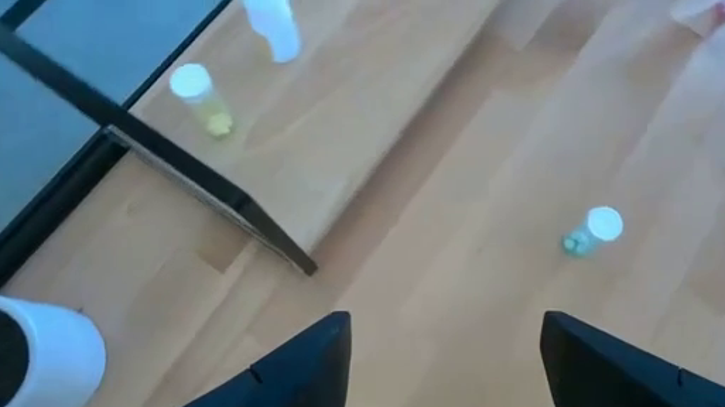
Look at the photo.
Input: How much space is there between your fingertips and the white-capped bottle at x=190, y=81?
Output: 29.9 cm
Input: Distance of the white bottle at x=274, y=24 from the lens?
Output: 35.4 cm
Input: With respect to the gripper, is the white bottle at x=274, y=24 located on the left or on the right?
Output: Left
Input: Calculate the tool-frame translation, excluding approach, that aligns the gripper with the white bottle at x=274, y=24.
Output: 11.1 cm left, 10.5 cm up
